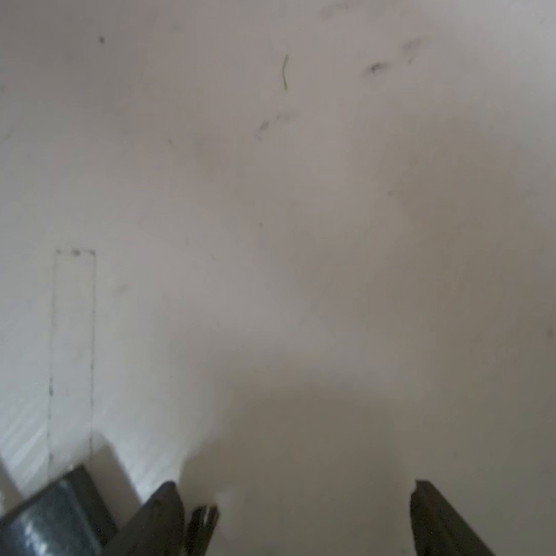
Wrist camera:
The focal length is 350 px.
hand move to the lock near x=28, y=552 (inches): 2.6 to the left; 0.1 down; 0.4 back
